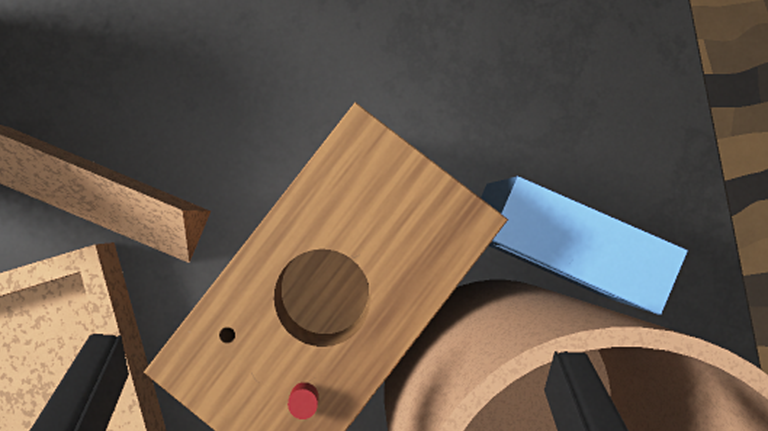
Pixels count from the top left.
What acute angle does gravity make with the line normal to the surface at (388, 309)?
0°.
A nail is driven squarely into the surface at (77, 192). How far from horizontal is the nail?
27°.
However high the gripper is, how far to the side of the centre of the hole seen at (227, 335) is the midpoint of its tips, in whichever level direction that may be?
4 centimetres.
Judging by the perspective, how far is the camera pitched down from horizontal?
87°.
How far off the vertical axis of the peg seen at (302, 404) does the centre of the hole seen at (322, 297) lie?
3 centimetres.
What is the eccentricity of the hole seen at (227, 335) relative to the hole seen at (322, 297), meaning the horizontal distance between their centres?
3 centimetres.
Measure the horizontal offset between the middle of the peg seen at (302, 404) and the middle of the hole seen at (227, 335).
3 centimetres.
